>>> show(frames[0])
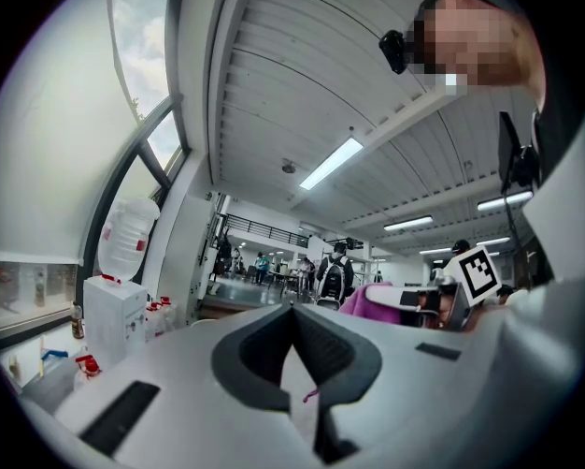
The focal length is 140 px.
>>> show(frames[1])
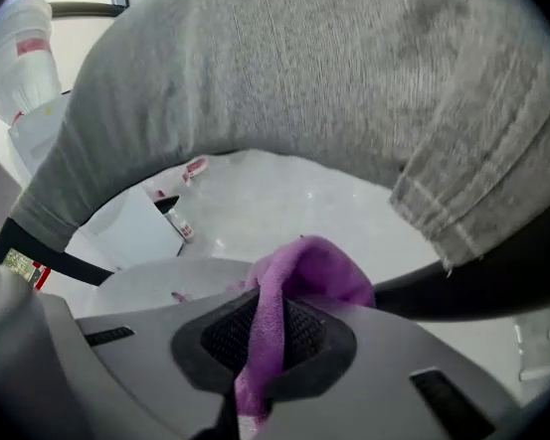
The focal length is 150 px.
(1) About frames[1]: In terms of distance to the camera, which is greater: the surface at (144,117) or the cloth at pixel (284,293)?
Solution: the surface at (144,117)
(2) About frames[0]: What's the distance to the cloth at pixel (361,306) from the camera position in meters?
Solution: 0.19 meters
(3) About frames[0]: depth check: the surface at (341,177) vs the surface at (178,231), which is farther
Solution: the surface at (341,177)
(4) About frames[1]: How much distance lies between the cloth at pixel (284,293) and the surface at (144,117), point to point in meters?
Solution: 0.25 meters
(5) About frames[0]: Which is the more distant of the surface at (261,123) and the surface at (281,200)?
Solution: the surface at (281,200)
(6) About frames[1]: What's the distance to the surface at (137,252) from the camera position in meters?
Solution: 0.47 meters
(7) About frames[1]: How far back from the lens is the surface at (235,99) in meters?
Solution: 0.10 meters
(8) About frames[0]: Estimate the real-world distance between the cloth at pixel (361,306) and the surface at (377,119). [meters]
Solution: 1.98 meters
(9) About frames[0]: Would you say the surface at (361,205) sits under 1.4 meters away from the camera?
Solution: no
